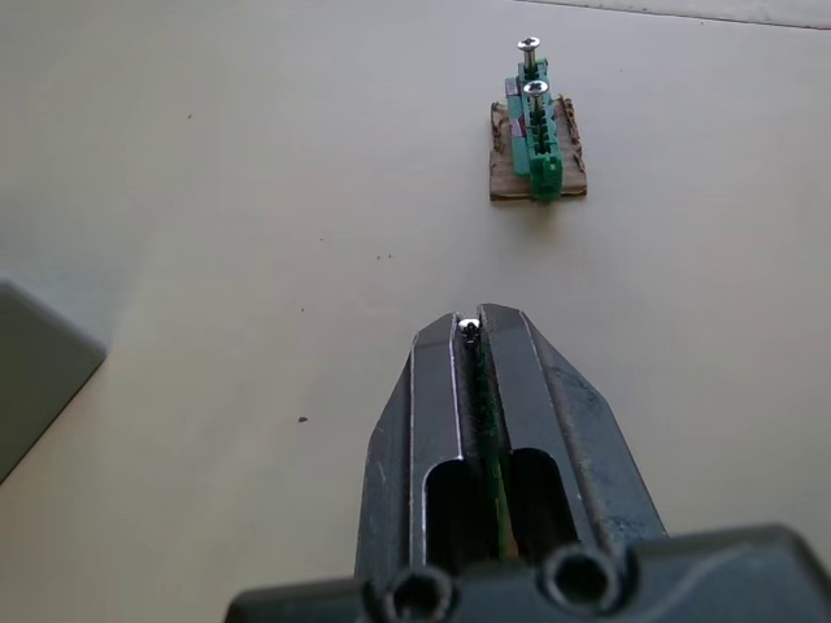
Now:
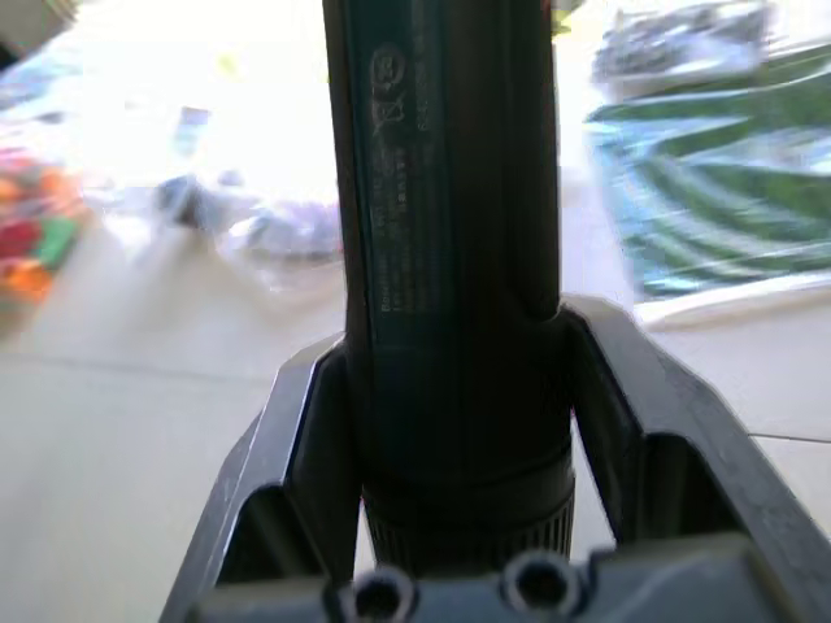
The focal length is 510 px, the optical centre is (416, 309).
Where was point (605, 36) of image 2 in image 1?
out of view
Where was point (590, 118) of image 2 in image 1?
out of view
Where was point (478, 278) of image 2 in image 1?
moved
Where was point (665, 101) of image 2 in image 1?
out of view
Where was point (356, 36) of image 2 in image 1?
moved
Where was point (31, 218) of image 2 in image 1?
out of view
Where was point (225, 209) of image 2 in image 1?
out of view
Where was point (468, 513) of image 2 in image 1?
moved
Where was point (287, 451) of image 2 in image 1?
on the gripper
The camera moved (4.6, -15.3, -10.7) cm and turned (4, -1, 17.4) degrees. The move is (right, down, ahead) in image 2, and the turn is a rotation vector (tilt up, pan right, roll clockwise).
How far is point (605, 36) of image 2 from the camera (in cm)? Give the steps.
Same point in image 1: out of view, so can't triangulate
Estimated depth ≈ 34.4 cm
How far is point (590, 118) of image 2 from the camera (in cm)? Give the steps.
Same point in image 1: out of view, so can't triangulate
Estimated depth ≈ 31.5 cm
